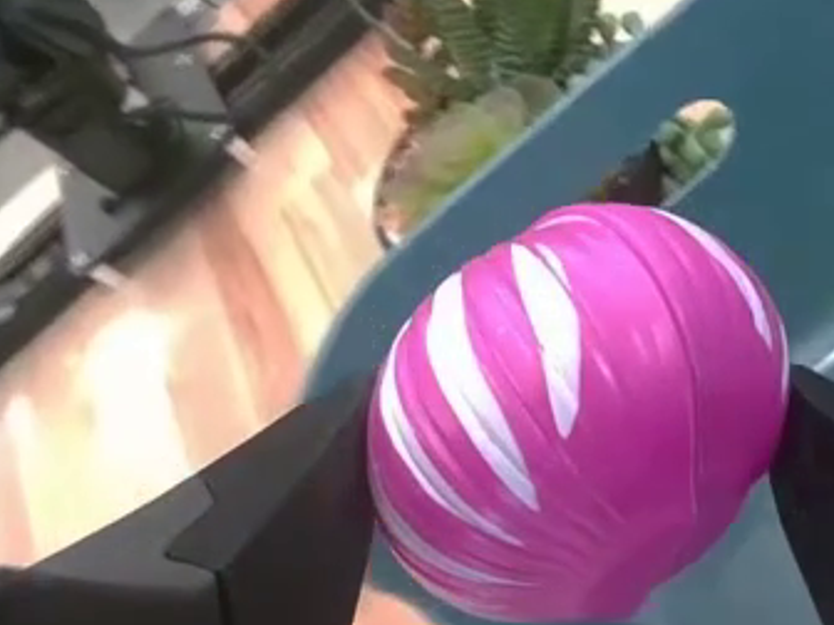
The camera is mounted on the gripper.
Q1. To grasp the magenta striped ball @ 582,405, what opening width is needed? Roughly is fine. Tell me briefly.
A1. Maybe 5 centimeters.

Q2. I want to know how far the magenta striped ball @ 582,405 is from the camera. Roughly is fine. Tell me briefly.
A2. Roughly 8 centimeters.

